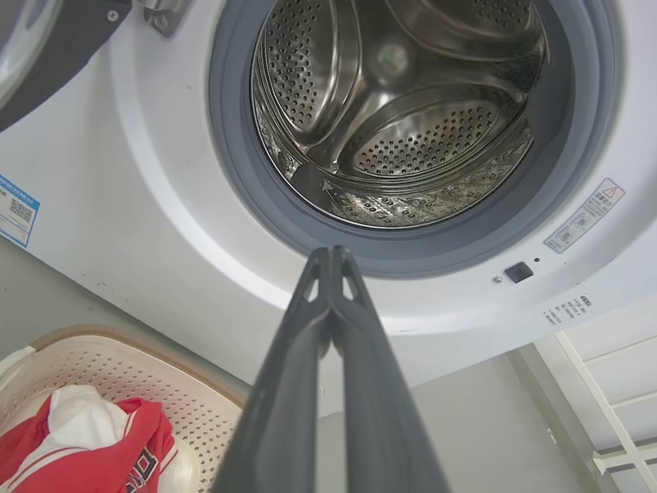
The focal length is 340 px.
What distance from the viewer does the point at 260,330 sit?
0.478 meters

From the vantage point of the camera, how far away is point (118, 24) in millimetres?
230

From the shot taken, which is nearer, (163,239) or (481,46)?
(163,239)

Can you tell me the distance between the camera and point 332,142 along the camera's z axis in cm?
70.6

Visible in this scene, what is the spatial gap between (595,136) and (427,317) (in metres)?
0.261

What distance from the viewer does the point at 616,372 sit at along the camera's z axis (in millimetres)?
1849

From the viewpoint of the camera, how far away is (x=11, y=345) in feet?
1.391

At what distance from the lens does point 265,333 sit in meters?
0.482

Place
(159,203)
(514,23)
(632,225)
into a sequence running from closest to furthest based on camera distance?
1. (632,225)
2. (159,203)
3. (514,23)

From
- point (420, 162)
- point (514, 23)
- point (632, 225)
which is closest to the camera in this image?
point (632, 225)

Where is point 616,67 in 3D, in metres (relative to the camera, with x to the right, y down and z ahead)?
(0.216, -0.135, 0.236)

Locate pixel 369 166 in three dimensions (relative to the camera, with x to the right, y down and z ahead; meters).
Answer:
(0.089, -0.173, 0.729)

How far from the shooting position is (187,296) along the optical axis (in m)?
0.460

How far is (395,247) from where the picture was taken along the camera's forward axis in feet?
1.336

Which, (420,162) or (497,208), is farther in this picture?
(420,162)

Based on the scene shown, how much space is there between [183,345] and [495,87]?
703 mm

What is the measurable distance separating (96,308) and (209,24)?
0.442m

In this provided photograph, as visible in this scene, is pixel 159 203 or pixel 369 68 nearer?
pixel 159 203

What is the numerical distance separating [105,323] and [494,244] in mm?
543

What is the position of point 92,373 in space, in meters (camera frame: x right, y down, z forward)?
(-0.279, 0.150, 0.402)

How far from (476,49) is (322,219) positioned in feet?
1.378

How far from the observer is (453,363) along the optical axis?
1.498 ft

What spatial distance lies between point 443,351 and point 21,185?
551 millimetres
